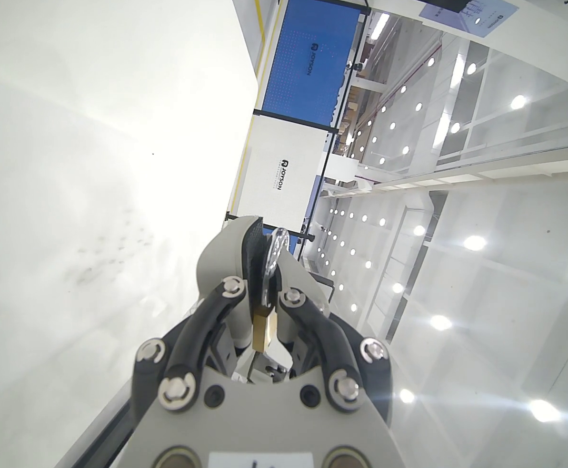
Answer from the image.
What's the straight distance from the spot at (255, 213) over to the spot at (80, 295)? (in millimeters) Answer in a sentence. Going straight from the spot at (255, 213) to the spot at (80, 295) covers 2967 millimeters.
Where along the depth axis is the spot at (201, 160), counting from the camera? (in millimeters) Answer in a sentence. The distance from the camera to the spot at (201, 160) comes out to 359 millimeters.
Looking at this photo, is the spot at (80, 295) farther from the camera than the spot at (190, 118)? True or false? false
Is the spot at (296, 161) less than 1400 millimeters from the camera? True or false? false
